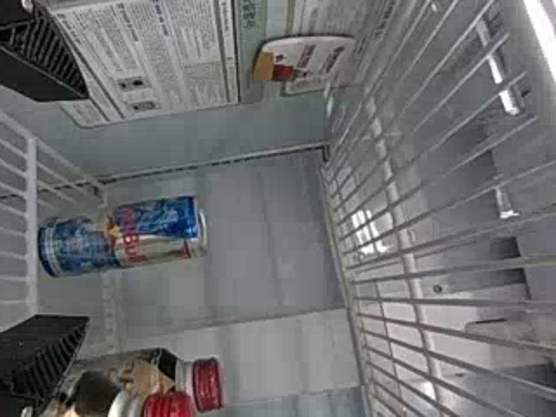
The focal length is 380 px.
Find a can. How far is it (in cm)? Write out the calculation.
Pixel: (158, 230)
Edge pixels: (112, 238), (203, 224)
Size in the image = sqrt((203 - 112)^2 + (238 - 224)^2) = 92 px
True size: about 7.2 cm
Depth = focal length * true size / size in the image = 380 * 7.2 / 92 = 29.7 cm
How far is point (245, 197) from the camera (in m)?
0.474
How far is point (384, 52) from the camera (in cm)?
25.4
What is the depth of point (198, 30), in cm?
23.6
